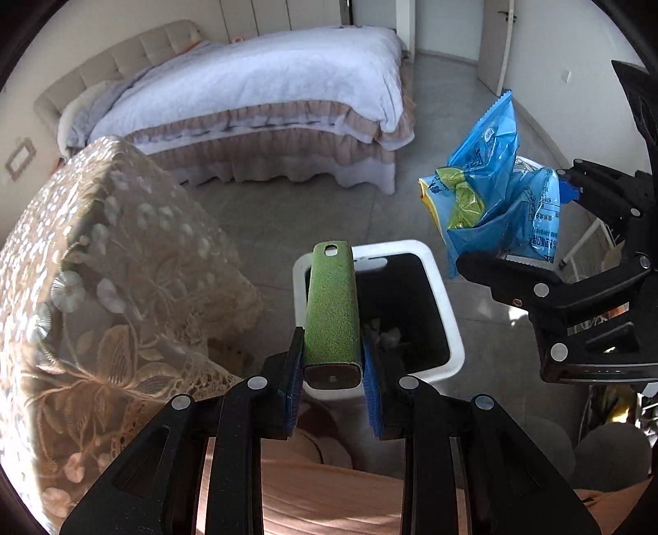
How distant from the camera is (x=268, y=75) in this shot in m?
0.514

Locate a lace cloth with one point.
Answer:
[103,268]

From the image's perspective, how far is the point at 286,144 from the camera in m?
0.722

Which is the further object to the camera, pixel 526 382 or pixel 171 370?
pixel 526 382

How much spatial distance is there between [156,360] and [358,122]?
0.630 metres

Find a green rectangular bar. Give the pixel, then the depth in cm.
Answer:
[331,304], 11.5 cm

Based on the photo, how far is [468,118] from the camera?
3.741 feet

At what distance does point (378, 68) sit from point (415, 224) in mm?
470

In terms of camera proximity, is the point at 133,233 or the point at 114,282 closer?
the point at 114,282

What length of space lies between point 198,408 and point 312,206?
0.800 m

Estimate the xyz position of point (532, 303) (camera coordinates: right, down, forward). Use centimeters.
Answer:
(8.0, 1.1, 7.6)

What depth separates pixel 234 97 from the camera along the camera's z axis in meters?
0.581

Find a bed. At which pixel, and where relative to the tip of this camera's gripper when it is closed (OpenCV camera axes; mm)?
(263, 94), offset (-187, -544, 434)

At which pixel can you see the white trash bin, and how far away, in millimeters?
(446, 312), 303 millimeters

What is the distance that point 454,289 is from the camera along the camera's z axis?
627 millimetres

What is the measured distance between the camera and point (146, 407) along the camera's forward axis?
4.41 inches

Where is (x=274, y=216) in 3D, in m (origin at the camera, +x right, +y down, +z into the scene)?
(-0.183, -0.198, 0.816)

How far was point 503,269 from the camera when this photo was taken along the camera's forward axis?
9.1cm

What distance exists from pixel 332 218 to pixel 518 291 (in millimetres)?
728

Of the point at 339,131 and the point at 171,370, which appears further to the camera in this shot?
the point at 339,131

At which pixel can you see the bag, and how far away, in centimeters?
(494, 185), 9.5 centimeters

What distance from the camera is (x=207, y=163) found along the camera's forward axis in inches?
33.41
